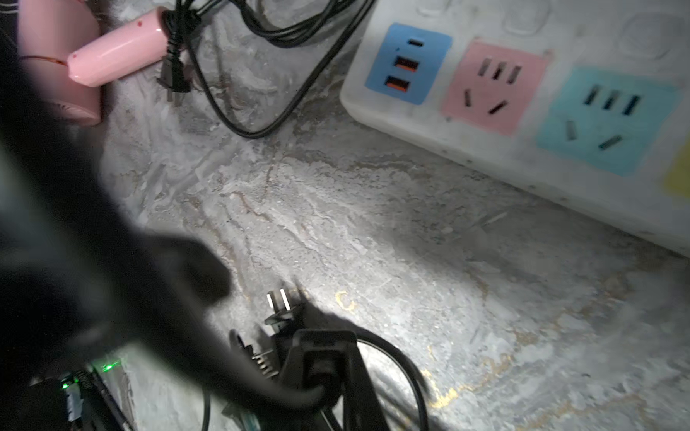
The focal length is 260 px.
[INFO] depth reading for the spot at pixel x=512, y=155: 122 millimeters
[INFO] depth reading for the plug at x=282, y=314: 174 millimeters
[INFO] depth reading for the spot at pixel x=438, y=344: 157 millimeters
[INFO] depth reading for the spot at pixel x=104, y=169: 279 millimeters
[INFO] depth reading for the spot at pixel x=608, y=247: 134 millimeters
